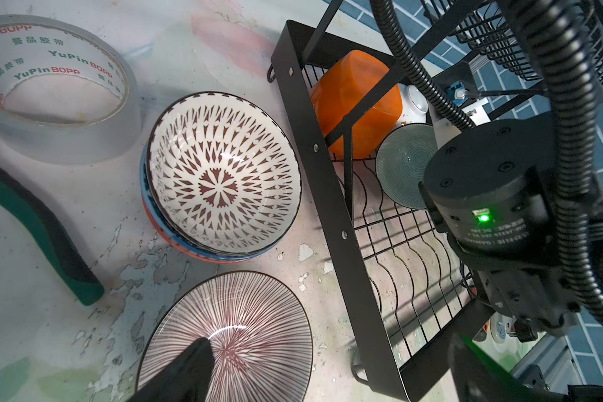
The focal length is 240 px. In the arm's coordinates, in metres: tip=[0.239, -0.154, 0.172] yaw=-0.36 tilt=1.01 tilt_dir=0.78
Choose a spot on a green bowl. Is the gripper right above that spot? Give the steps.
Green bowl: pixel (408, 148)
Spot straight below the gripper: (228, 334)
Offset right in the picture ≈ 0.194 m
Offset up in the picture ≈ 0.214 m
Picture right, in the arm's axes = (cos(yaw), sin(yaw)) = (cos(-0.36), sin(-0.36)) = (0.936, -0.352)
Picture up, in the arm's axes = (-sin(yaw), cos(yaw)) = (0.352, 0.936)
Move = offset right × picture right + offset up × picture up = 0.194 × (0.936, -0.352) + 0.214 × (0.352, 0.936) = (0.257, 0.132) m
Goal = tip + move = (0.239, -0.154) + (0.257, 0.132) = (0.496, -0.022) m
Length of the move = √(0.257² + 0.132²) = 0.289 m
Lined up (within 0.02 m)? 0.289 ≥ 0.02, so no
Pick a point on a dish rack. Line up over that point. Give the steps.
Dish rack: pixel (403, 283)
Spot straight below the gripper: (228, 334)
Offset right in the picture ≈ 0.242 m
Offset up in the picture ≈ 0.055 m
Picture right, in the arm's axes = (cos(yaw), sin(yaw)) = (cos(-0.36), sin(-0.36)) = (0.936, -0.352)
Picture up, in the arm's axes = (-sin(yaw), cos(yaw)) = (0.352, 0.936)
Move = offset right × picture right + offset up × picture up = 0.242 × (0.936, -0.352) + 0.055 × (0.352, 0.936) = (0.246, -0.034) m
Goal = tip + move = (0.239, -0.154) + (0.246, -0.034) = (0.485, -0.188) m
Length of the move = √(0.246² + (-0.034)²) = 0.248 m
Lined up before moving (within 0.02 m)? 0.248 ≥ 0.02, so no
